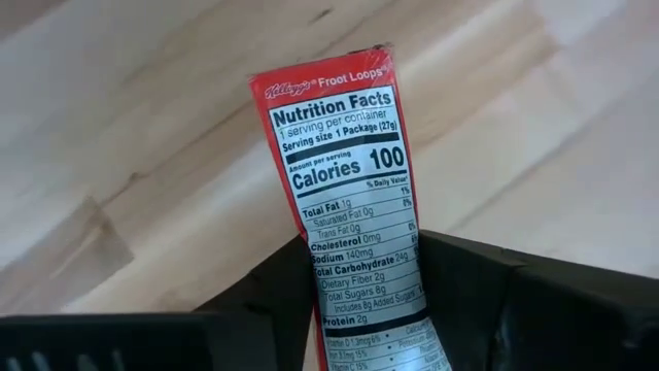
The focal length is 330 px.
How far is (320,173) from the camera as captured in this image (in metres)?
0.093

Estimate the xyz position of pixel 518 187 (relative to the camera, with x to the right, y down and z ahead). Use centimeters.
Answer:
(10.7, -0.1, 19.1)

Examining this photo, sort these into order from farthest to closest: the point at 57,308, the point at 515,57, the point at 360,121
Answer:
the point at 515,57 → the point at 57,308 → the point at 360,121

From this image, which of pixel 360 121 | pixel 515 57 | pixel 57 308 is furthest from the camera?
pixel 515 57

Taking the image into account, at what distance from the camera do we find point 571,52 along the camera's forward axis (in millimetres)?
196

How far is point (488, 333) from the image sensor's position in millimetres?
63

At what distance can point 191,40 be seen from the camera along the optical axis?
17.8 centimetres

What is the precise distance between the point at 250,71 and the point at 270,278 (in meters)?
0.140

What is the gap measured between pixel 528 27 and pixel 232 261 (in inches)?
8.51

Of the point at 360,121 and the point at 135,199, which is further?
the point at 135,199

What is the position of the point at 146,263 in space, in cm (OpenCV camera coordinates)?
(-9.7, 3.9, 17.4)

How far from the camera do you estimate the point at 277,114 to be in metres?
0.093

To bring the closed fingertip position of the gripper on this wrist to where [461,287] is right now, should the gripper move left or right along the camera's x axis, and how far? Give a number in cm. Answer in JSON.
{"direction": "right", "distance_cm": 1.8}

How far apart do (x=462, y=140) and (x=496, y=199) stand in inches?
1.53

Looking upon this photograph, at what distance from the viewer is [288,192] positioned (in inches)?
3.77

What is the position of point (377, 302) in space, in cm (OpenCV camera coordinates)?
(1.3, 3.2, 9.4)

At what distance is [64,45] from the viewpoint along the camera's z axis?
17.2 centimetres

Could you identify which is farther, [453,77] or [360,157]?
[453,77]

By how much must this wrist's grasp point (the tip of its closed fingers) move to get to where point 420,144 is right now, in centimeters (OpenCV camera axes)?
(3.9, -4.4, 7.7)

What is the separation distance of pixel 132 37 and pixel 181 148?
0.212 feet

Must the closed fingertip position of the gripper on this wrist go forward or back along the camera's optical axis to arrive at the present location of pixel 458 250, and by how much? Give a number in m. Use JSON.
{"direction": "back", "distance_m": 0.028}

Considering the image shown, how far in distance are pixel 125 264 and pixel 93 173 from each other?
5.0cm

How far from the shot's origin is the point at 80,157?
0.172 m

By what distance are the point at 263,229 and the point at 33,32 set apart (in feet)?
0.512

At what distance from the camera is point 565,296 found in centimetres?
4.9

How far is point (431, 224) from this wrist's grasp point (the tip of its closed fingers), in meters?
0.089

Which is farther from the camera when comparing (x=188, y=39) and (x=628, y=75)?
(x=628, y=75)
